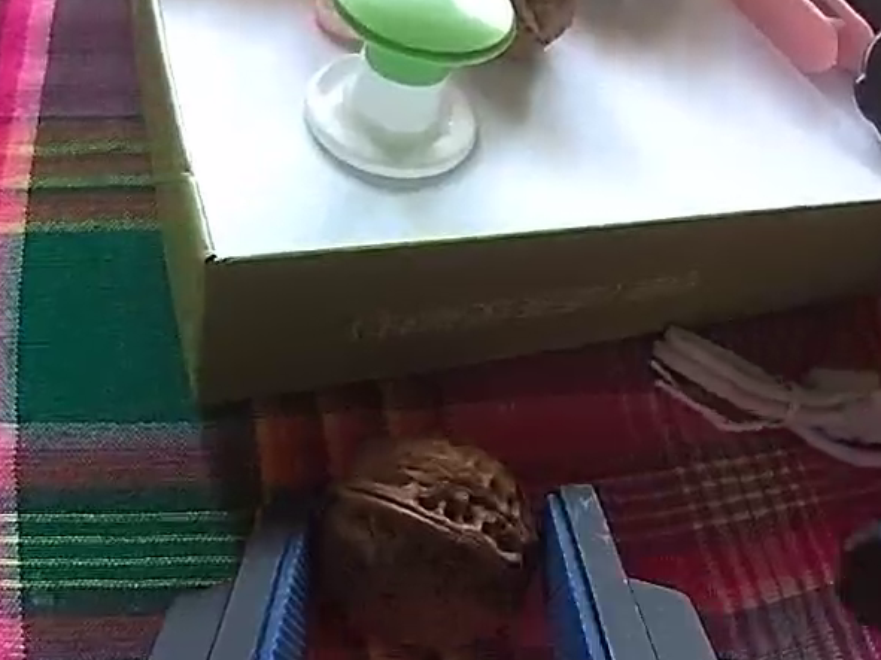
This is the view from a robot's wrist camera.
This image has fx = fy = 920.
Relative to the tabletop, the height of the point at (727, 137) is 0 mm.
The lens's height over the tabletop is 126 mm.
